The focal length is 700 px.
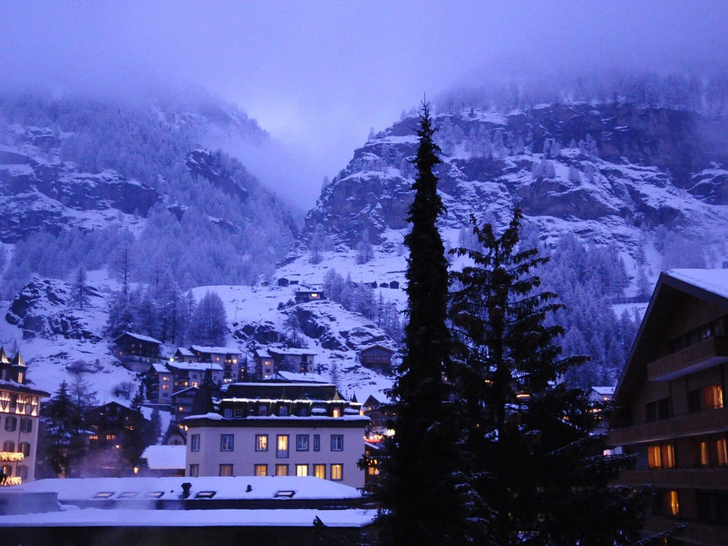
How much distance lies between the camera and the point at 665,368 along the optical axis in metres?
37.0

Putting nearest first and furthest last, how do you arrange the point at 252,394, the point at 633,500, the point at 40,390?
the point at 633,500
the point at 252,394
the point at 40,390

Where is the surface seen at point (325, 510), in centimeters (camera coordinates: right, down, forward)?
(-217, 1366, 4016)

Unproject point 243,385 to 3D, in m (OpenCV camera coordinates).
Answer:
(-11.73, 11.02, 69.19)

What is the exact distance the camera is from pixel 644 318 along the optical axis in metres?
39.4

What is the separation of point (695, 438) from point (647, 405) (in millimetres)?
5893

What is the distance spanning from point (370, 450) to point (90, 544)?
2935 cm

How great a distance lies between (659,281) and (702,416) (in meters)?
7.41

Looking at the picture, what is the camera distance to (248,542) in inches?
1407

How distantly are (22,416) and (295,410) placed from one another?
32.5 meters

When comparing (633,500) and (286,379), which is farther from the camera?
(286,379)

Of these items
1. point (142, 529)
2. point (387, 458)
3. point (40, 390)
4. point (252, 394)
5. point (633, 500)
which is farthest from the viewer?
point (40, 390)

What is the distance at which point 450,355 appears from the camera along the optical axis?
630 inches

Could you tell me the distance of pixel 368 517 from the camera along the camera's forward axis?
34896mm

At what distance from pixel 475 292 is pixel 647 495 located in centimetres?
688

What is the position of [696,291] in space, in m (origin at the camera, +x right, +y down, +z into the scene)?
(15.74, 0.89, 32.41)

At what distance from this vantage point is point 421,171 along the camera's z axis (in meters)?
15.1

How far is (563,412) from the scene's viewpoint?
18.2m

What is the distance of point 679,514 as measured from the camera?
37607 millimetres

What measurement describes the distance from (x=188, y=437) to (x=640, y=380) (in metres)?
43.1

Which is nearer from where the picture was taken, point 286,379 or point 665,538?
point 665,538

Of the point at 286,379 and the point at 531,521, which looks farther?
the point at 286,379

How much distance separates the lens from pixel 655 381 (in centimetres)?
4116
